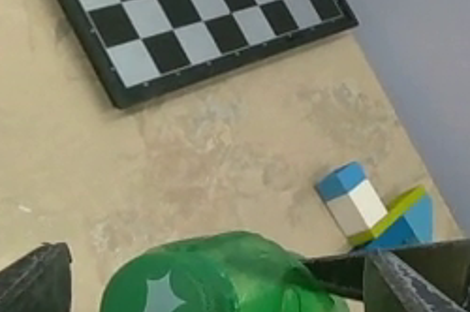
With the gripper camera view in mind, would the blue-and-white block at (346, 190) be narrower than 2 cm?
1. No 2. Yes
1. No
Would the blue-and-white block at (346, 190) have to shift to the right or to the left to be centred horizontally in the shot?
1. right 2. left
2. left
